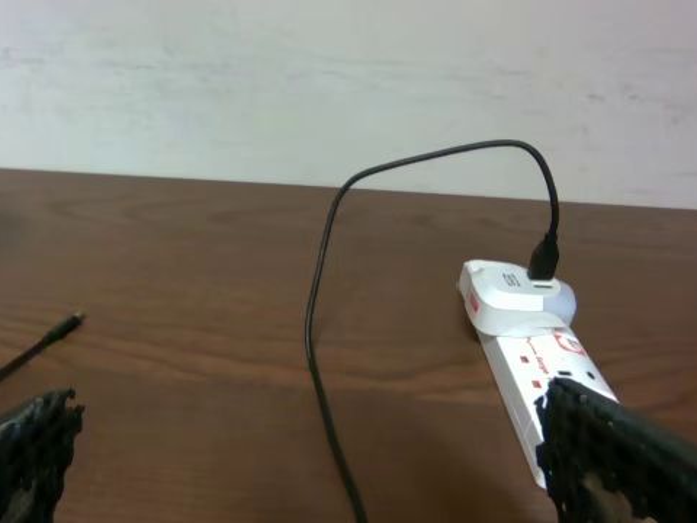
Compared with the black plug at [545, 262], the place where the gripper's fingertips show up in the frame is lower.
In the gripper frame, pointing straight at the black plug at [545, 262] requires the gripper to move down.
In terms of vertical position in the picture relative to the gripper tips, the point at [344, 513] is further down.
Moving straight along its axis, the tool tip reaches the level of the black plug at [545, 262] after 0.245 meters.
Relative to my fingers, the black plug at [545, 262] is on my right.
